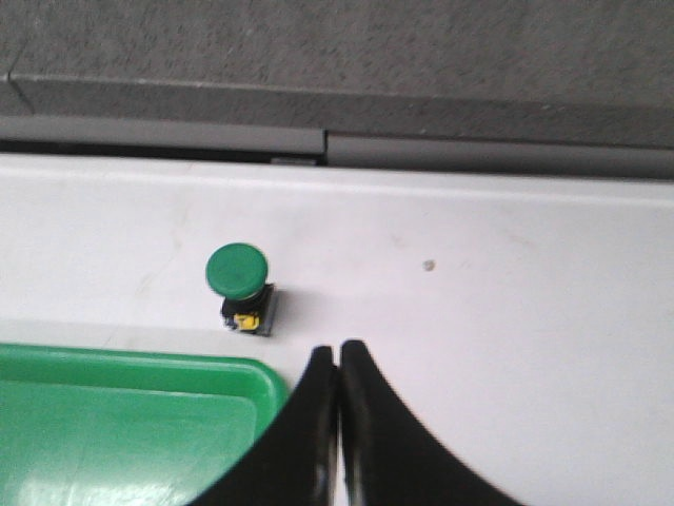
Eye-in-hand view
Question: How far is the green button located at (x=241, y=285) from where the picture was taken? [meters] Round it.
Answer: 0.31

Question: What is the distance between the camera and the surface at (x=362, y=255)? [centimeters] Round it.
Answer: 41

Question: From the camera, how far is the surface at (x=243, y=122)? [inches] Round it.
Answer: 16

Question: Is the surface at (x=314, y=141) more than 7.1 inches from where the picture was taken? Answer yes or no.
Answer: yes

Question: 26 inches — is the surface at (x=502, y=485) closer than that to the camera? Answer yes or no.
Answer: yes

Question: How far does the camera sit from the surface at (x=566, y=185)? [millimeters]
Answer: 446

